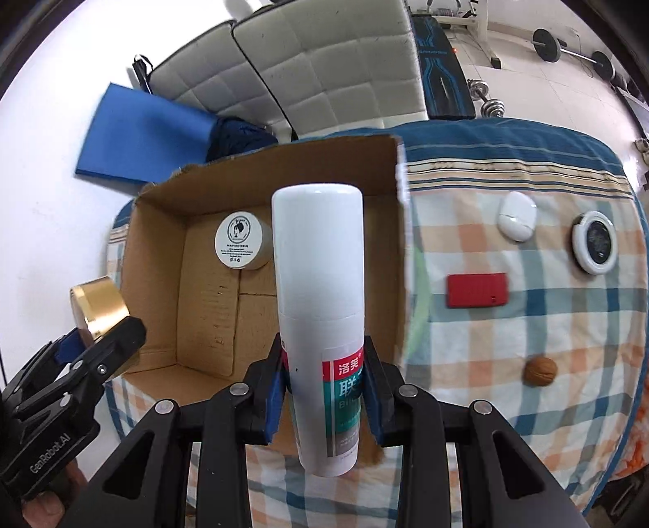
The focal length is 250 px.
Question: I want to know how far the checked cloth at (510, 326) is from the camera.
Answer: 22.3 cm

Question: So how far away from us is the spot at pixel (464, 365) in this picture?
Answer: 23.3 cm

Question: how far is it the white case at (517, 216) to the tall white bottle at (319, 285)
Answer: 28.2 cm

Question: what is distance of the red flat block at (477, 290) to the camera
Answer: 24.1 cm

Question: From this vantage point, how far off is the spot at pixel (318, 446)?
Answer: 9.3 cm

Question: Report the depth value at the white case at (517, 216).
Answer: 23.2 cm

Question: Determine the distance from the checked cloth at (510, 326) to the red flat block at (477, 290).
Answer: 6.1 cm

Question: Estimate the distance from the camera to the tall white bottle at (319, 285).
Answer: 8.2 cm

